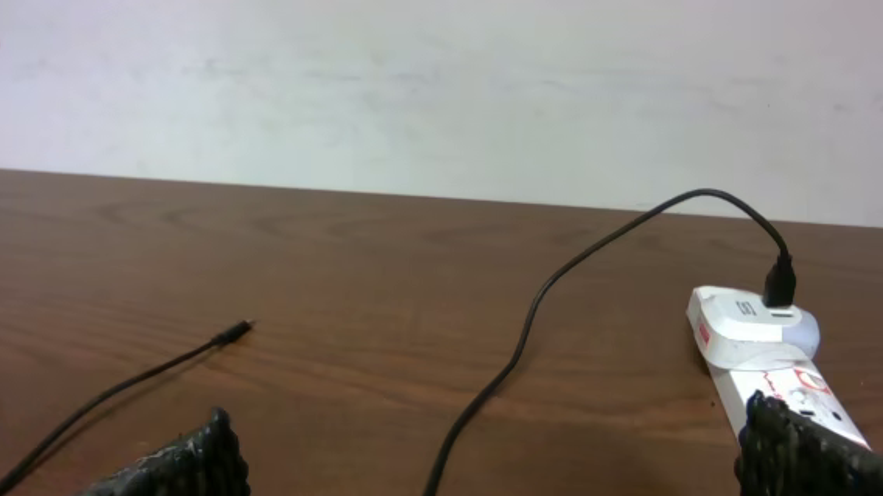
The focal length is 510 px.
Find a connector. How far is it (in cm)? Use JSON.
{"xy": [781, 280], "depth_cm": 31.9}
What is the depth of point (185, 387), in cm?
34.3
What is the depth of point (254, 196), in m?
0.628
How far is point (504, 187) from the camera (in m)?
0.618
